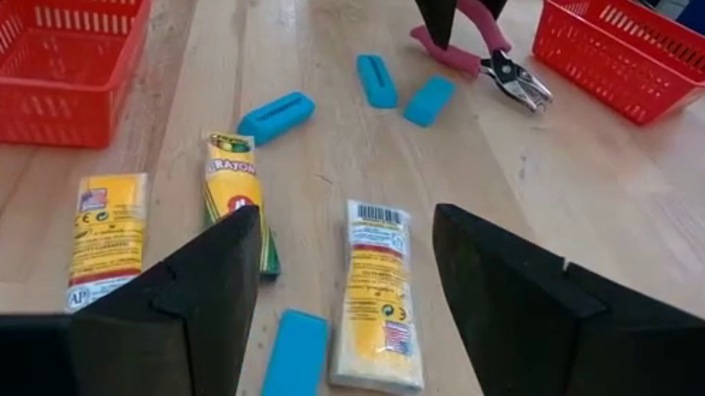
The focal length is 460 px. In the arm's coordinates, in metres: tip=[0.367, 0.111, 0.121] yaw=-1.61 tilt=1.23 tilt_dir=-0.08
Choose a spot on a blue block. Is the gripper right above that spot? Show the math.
Blue block: pixel (300, 354)
Where the gripper would land: below the image
Gap right in the image ~ 0.000 m
Gap up in the image ~ 0.022 m
Image right, in the arm's axes = (cos(yaw), sin(yaw)) = (cos(-1.61), sin(-1.61)) = (-0.039, -0.999)
Image up, in the arm's axes = (-sin(yaw), cos(yaw)) = (0.999, -0.039)
Move = gap right * image right + gap up * image up = 0.000 * (-0.039, -0.999) + 0.022 * (0.999, -0.039) = (0.022, -0.001) m
Goal = tip + move = (0.367, 0.111) + (0.022, -0.001) = (0.389, 0.110) m
Distance to move = sqrt(0.022**2 + (-0.001)**2) = 0.022 m
Lined up (within 0.02 m)? 0.022 >= 0.02, so no
